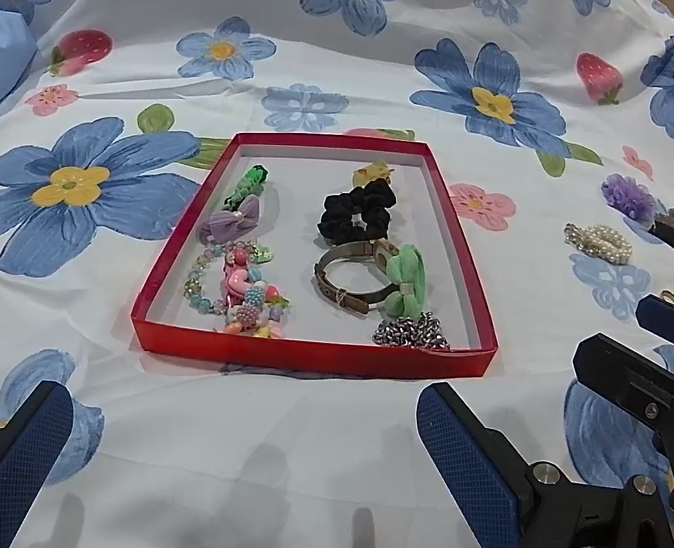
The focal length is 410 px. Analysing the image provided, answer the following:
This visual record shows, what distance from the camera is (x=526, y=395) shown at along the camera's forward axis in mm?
195

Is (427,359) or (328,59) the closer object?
(427,359)

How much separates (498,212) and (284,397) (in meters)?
0.31

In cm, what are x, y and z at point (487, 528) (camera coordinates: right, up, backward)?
(3.5, -5.3, -7.2)

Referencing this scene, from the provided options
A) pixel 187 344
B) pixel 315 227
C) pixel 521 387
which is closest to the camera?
pixel 521 387

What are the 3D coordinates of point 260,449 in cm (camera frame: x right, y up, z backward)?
(-2.7, -6.9, -15.0)

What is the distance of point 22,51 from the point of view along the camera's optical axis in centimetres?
44.7

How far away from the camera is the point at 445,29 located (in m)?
0.58

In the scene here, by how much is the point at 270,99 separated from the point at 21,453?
0.53m

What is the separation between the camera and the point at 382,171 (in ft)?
1.26

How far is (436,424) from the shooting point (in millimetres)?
105

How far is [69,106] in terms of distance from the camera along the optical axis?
1.474ft

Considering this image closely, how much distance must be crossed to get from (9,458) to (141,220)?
28.0 centimetres

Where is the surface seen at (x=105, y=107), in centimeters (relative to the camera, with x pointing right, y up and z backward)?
(-30.1, 22.8, -45.8)

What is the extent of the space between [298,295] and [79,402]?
164 millimetres

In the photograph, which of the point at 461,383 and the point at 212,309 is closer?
the point at 461,383

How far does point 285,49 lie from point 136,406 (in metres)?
0.56

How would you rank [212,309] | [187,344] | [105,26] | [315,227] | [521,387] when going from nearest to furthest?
[521,387] < [187,344] < [212,309] < [315,227] < [105,26]

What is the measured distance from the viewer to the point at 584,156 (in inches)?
21.63

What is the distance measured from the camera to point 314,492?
0.471ft

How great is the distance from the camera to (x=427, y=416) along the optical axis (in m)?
0.11

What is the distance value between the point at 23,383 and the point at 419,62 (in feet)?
2.16

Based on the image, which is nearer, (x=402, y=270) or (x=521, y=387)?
(x=521, y=387)
